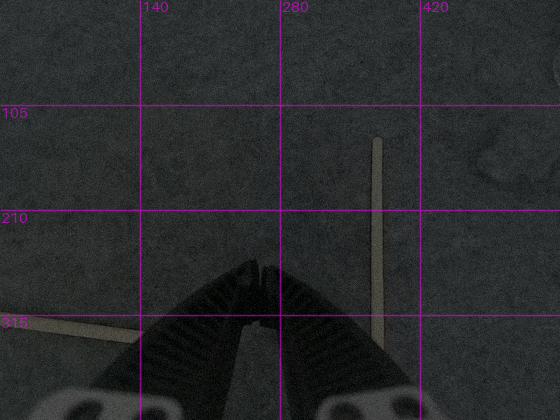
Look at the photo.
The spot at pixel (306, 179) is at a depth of 0.205 m.
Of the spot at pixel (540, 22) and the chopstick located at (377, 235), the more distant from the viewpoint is the spot at pixel (540, 22).
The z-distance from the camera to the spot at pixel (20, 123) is 0.205 m.
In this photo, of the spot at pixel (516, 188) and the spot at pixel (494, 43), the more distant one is the spot at pixel (494, 43).
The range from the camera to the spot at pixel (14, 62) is 0.219 m.
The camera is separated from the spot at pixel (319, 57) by 0.236 m.
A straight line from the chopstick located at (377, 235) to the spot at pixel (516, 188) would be 0.083 m long.
